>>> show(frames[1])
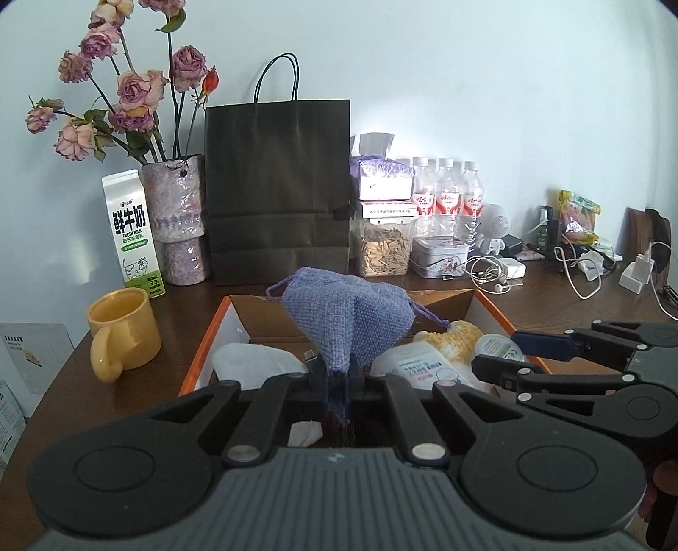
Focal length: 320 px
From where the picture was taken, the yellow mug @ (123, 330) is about 0.317 metres away.
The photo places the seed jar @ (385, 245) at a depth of 0.578 metres.
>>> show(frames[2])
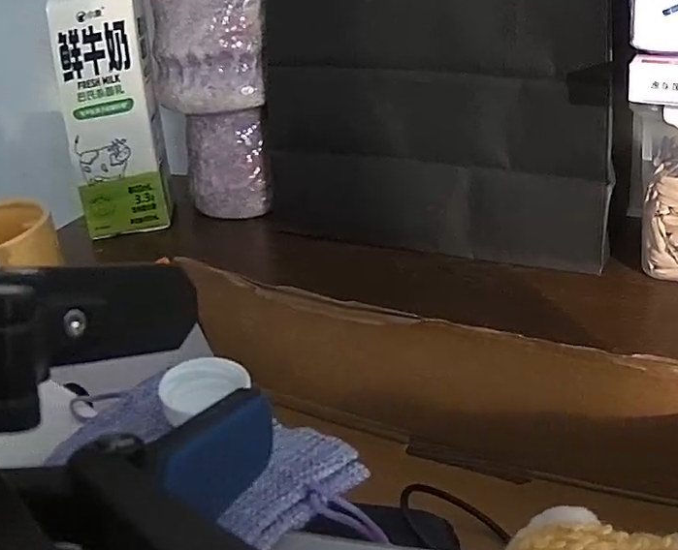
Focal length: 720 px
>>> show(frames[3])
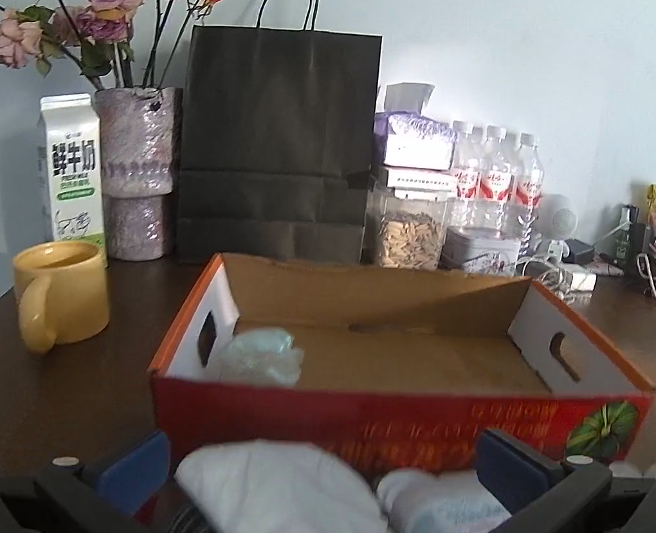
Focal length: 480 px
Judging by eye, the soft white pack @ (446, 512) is 0.197 metres from the camera.
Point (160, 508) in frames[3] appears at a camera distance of 0.237 metres.
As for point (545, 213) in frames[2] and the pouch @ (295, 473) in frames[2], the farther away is point (545, 213) in frames[2].
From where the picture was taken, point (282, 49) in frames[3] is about 0.591 metres away.
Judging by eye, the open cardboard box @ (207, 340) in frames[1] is 0.293 metres from the camera.
